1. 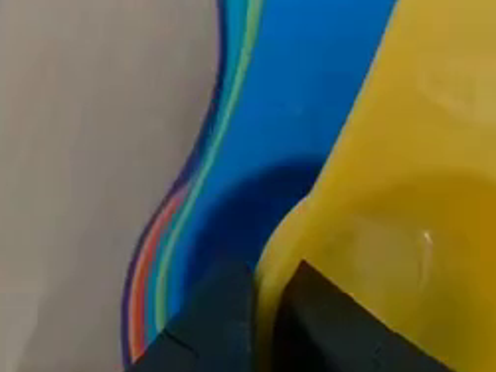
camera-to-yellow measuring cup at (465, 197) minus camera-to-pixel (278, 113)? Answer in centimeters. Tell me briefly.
-3.1 cm, approximately.

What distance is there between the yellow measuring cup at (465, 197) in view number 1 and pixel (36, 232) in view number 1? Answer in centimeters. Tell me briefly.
12.2 cm

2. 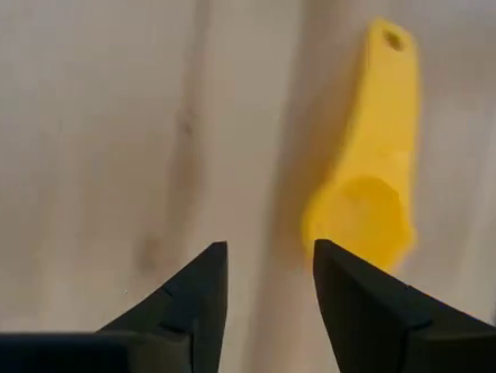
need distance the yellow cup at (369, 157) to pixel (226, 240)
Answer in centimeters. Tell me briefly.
roughly 7.7 cm

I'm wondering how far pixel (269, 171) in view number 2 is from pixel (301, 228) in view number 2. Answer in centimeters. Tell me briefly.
About 3.5 cm, straight-line.

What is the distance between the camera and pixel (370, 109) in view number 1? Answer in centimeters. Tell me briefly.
Estimated at 10.8 cm.

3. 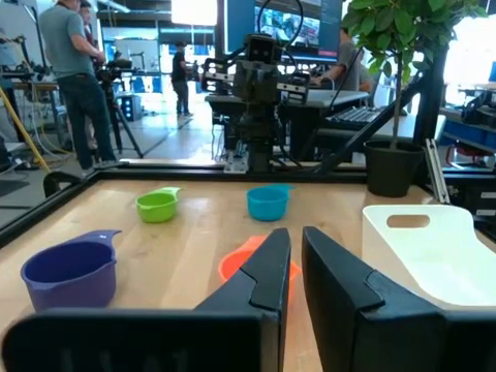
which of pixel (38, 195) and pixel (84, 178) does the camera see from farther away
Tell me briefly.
Pixel (38, 195) lies farther out.

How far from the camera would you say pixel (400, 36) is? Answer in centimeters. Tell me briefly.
It's 53.1 cm away.

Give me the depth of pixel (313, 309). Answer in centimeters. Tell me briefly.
I'd estimate 8.7 cm.

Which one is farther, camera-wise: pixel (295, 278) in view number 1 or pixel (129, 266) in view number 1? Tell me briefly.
pixel (129, 266) in view number 1

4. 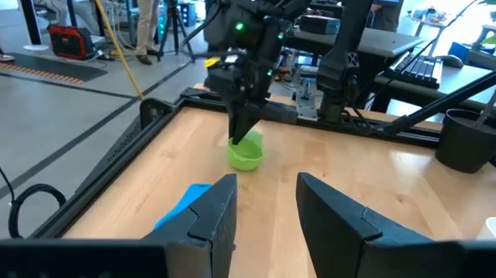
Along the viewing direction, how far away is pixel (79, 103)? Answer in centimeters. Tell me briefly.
246.1 cm from the camera.

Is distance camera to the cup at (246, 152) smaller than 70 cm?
yes

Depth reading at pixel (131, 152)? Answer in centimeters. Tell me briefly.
That's 45.9 cm.

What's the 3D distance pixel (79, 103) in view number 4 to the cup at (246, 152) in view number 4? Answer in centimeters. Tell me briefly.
Straight line: 253.2 cm.

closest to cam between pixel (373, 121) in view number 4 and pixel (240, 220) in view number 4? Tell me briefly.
Pixel (240, 220) in view number 4.

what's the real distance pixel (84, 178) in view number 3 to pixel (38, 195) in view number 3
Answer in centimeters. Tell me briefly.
About 270.6 cm, straight-line.

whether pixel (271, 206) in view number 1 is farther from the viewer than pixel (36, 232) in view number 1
no

